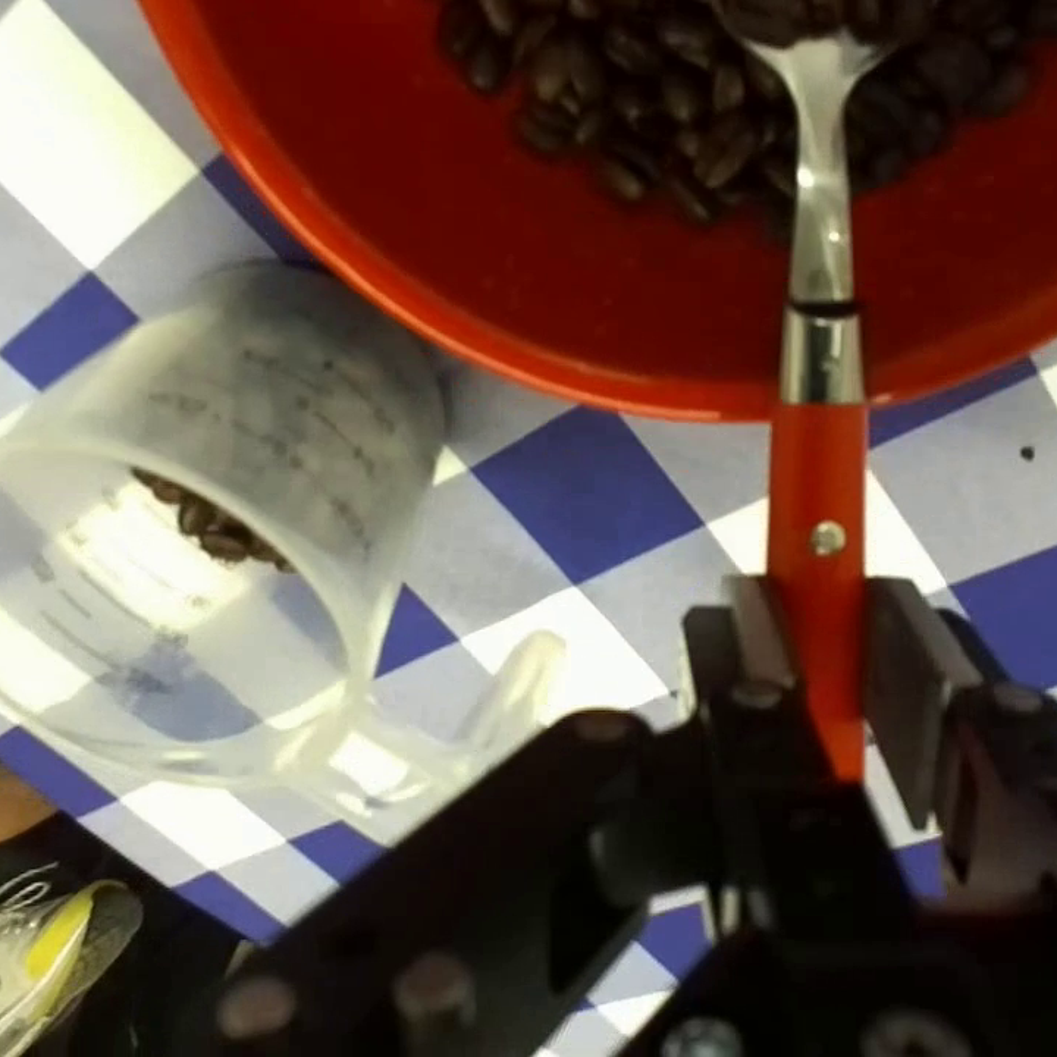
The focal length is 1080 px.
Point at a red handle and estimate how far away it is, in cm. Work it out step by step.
Position in the image: (816, 445)
Edge pixels: (776, 591), (863, 592)
Apparent size = √((863 - 776)² + (592 - 591)²) = 87 px
Actual size ≈ 1.3 cm
Depth = focal length × actual size / apparent size = 1080 × 1.3 / 87 = 16.1 cm
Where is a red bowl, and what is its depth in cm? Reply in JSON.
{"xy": [601, 303], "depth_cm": 18.4}
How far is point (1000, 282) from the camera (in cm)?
16.5
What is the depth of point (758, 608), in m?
0.156
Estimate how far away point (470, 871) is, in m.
0.098
